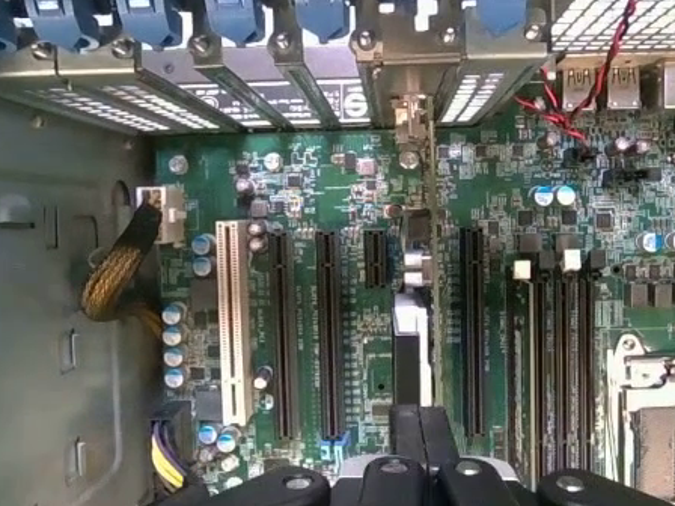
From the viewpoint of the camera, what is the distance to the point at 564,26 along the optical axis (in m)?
0.18

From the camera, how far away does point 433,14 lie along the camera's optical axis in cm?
14.0

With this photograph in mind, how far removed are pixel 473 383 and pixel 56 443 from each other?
0.16m

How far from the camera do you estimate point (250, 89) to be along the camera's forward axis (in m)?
0.18

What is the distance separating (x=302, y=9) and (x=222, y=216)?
0.14m

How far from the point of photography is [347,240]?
256 millimetres

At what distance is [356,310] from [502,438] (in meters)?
0.09

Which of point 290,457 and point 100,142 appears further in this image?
point 290,457

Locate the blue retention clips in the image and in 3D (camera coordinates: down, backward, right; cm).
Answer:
(234,9), at (-5.4, -13.3, -2.3)

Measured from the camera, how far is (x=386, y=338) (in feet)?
0.84

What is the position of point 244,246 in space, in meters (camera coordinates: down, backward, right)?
(-0.003, -0.255, -0.039)

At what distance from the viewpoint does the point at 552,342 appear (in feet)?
0.82

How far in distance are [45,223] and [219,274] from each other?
7.3 centimetres

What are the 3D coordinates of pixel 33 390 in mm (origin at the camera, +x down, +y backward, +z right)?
(42, -189, -93)

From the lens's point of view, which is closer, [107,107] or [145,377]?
[107,107]

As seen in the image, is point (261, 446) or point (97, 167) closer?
point (97, 167)

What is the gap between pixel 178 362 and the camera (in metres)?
0.26

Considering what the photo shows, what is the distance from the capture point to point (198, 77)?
0.17 m
